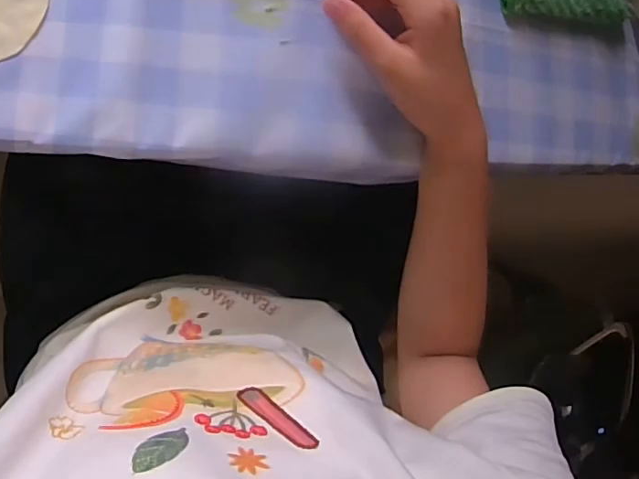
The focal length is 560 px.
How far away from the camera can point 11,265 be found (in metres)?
0.426

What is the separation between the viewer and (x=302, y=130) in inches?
11.93

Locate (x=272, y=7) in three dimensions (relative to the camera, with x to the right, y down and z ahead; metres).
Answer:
(-0.021, -0.125, 0.291)

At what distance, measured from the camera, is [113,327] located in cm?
32.0

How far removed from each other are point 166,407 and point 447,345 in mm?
180

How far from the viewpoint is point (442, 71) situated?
269 mm

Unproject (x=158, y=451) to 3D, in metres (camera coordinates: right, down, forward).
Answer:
(-0.061, 0.094, 0.226)

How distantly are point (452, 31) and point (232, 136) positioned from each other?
0.424 ft

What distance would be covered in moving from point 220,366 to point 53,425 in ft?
0.322

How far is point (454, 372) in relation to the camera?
1.174 ft

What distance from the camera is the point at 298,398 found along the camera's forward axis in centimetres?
28.4

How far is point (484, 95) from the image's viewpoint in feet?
1.139

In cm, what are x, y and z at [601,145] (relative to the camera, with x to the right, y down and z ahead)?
(22.3, -5.3, 38.8)

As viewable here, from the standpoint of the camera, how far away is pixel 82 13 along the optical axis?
26.1cm

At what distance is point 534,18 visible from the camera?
355 millimetres
